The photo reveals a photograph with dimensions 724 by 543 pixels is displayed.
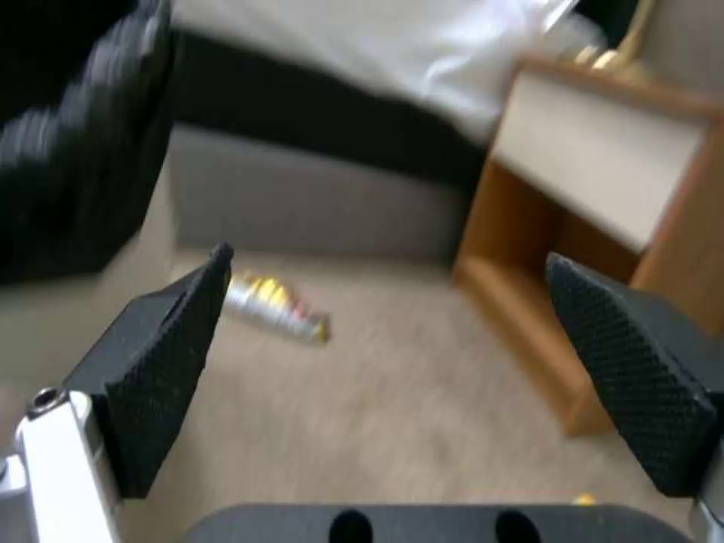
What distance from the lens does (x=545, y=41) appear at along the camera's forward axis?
2.542ft

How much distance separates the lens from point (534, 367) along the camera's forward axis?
69.3cm

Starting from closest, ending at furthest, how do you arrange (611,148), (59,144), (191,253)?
(59,144)
(611,148)
(191,253)

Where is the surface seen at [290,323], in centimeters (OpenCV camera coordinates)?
(-12.0, 6.5, 61.4)

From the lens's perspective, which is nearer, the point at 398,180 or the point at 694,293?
the point at 694,293

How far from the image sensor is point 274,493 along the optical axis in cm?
40.5

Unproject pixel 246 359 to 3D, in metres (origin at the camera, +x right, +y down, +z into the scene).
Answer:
(-0.172, 0.097, 0.544)

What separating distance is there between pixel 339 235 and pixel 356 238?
0.043 metres

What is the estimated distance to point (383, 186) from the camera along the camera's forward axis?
0.831 meters

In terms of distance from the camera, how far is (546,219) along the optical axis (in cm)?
93.5

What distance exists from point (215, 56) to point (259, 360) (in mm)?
403

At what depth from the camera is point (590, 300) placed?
0.332ft

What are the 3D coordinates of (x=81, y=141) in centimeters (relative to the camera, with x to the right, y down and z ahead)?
(-14.0, -4.9, 18.2)

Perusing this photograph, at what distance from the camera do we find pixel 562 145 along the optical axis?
0.651 meters

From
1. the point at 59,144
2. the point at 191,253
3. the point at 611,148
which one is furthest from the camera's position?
the point at 191,253

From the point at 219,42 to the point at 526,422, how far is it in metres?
0.705

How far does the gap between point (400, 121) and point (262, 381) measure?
0.502 metres

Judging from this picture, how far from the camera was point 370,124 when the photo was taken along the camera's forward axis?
2.523ft

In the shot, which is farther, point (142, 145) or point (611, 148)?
point (611, 148)

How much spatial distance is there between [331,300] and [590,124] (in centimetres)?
50.1

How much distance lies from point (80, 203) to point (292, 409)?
13.94 inches

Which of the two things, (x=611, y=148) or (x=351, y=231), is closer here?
(x=611, y=148)

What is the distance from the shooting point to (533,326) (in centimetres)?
71.4
